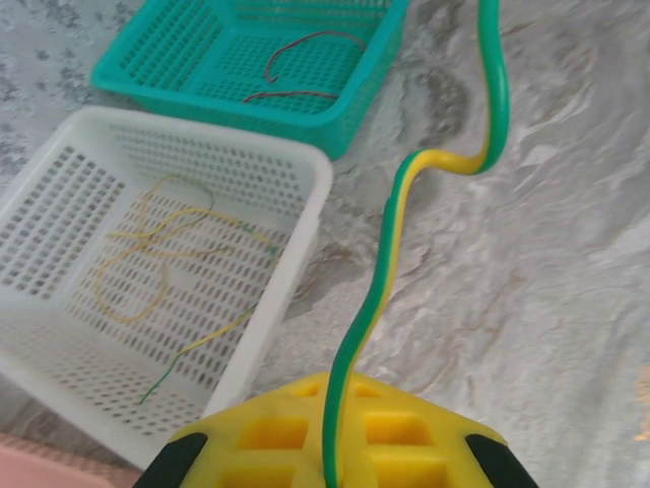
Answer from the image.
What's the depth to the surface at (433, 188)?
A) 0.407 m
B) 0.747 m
A
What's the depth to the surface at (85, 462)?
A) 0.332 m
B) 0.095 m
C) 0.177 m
A
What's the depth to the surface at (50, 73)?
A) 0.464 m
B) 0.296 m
A
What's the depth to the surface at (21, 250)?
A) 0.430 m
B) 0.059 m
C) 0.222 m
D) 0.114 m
A
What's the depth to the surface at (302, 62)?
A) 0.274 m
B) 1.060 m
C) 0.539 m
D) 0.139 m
C
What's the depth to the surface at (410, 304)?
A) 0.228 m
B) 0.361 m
B
